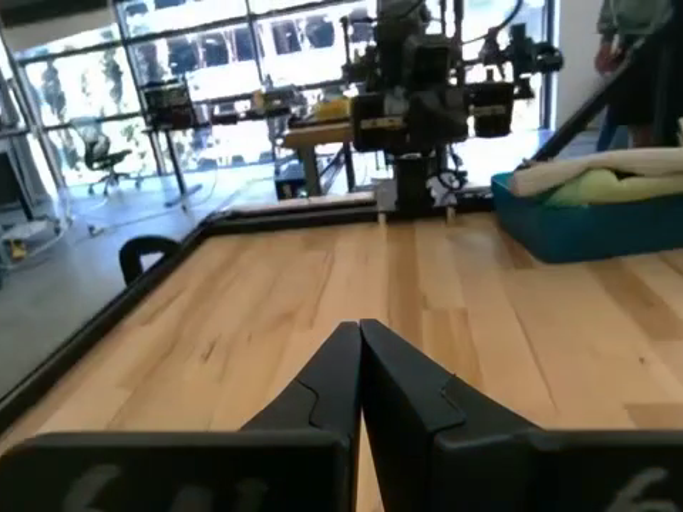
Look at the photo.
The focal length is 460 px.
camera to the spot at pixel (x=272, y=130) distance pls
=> ~4.38 metres
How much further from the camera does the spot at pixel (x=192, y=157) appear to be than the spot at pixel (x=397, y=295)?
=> ~4.02 metres
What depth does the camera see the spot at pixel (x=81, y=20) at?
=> ~4.16 metres
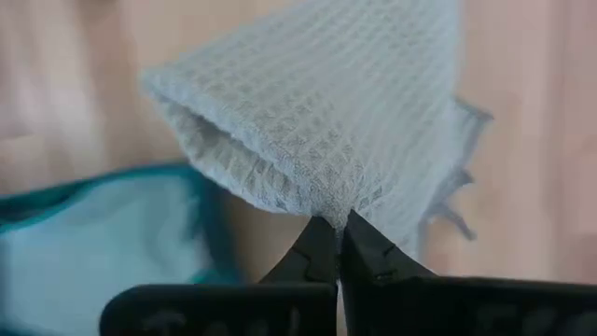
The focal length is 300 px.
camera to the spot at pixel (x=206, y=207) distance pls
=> ~0.23 metres
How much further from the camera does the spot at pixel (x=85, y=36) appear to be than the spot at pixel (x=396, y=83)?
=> ~0.04 metres
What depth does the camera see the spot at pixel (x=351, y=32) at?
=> ~0.18 metres
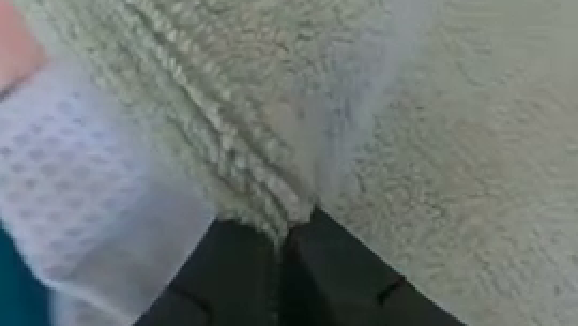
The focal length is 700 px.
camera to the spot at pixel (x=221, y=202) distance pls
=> ~0.10 metres
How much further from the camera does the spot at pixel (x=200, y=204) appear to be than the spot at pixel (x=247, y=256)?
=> ~0.02 metres
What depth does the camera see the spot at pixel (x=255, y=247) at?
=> ~0.09 metres
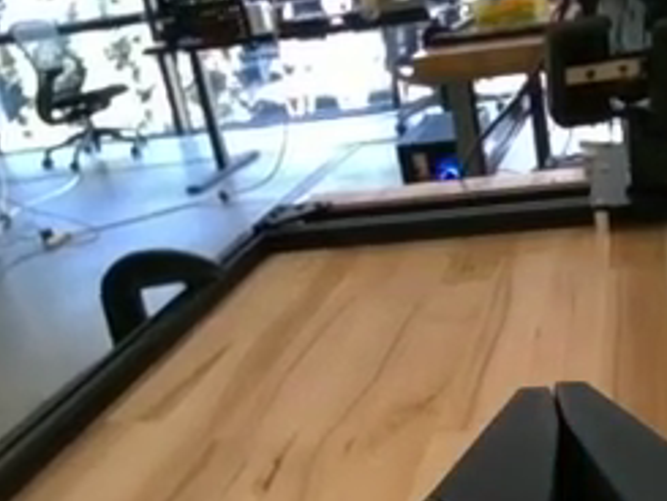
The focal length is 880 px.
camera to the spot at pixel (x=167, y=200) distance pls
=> ~4.48 metres
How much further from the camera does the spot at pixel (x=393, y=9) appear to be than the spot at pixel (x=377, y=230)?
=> ~3.12 metres
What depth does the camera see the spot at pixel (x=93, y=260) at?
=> ~4.19 metres
